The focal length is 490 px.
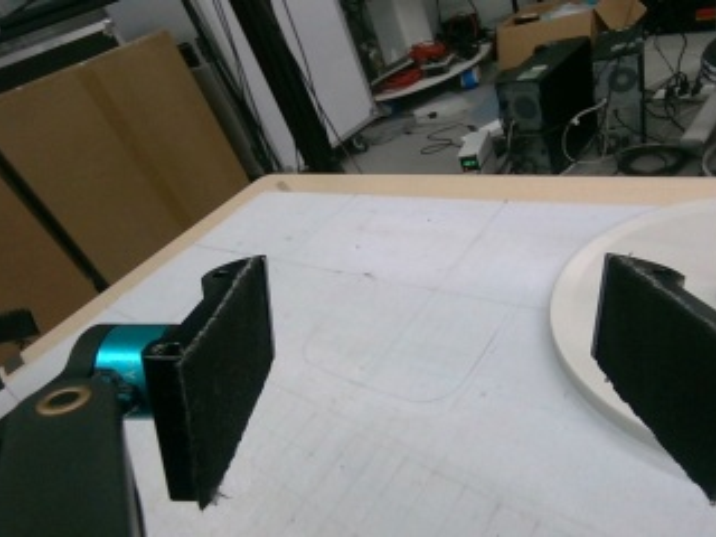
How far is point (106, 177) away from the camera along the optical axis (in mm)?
1922

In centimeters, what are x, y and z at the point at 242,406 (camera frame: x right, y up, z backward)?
(-2.0, -2.4, -8.6)

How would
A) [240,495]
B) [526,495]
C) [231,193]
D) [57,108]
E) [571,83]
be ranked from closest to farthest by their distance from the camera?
[526,495] < [240,495] < [571,83] < [57,108] < [231,193]

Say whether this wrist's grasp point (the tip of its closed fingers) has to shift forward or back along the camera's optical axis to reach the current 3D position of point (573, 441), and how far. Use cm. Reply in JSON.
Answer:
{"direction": "forward", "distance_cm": 12.8}

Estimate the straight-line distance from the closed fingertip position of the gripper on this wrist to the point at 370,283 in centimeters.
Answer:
31.3

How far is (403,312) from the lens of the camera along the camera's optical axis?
14.73 inches

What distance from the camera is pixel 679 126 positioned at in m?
1.58

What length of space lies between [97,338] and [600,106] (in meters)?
1.74

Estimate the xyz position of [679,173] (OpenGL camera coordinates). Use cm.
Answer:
(94.8, 28.1, -138.0)

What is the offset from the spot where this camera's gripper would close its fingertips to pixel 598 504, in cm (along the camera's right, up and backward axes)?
(9.4, -9.8, -10.1)

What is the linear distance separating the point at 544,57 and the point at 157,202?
1.60 m

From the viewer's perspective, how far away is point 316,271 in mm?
477

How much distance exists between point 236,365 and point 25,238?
2.08 metres

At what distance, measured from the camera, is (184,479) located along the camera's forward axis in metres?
0.07

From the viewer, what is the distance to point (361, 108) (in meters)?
2.67

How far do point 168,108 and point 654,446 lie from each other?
2168 mm

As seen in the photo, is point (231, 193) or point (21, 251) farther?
point (231, 193)

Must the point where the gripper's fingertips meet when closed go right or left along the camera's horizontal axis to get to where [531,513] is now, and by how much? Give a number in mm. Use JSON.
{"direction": "right", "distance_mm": 66}

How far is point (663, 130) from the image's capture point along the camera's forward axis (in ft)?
5.23

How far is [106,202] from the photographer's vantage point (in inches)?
76.12

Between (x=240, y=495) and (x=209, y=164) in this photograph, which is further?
(x=209, y=164)

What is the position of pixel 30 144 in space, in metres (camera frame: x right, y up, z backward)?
(-1.151, 0.437, -1.756)

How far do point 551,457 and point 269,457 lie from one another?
0.17m

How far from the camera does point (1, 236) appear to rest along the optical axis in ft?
5.78

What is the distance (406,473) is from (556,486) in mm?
78

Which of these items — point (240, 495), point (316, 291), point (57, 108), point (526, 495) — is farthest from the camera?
point (57, 108)

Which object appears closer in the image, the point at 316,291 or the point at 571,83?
the point at 316,291
